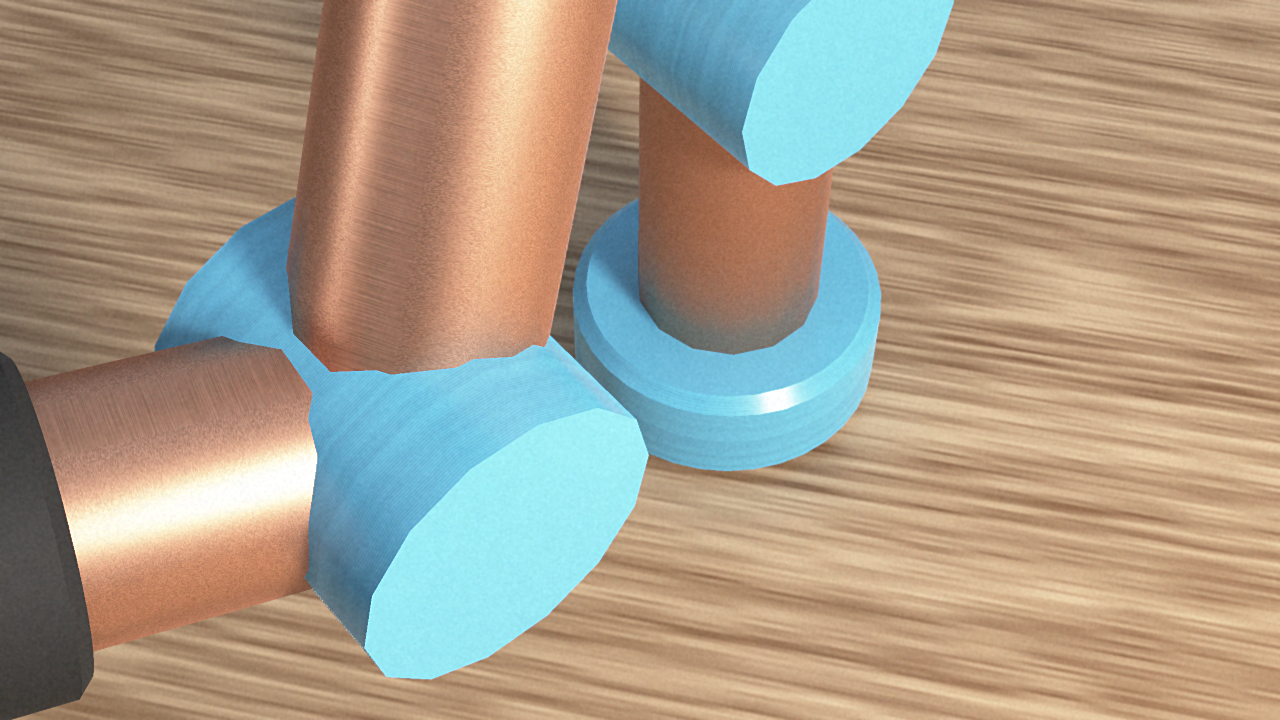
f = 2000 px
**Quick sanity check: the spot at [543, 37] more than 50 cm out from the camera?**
no

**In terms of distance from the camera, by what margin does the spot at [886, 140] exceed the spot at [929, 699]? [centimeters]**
12.6

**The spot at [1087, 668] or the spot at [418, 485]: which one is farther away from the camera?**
spot at [1087, 668]

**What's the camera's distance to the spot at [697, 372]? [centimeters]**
56.1

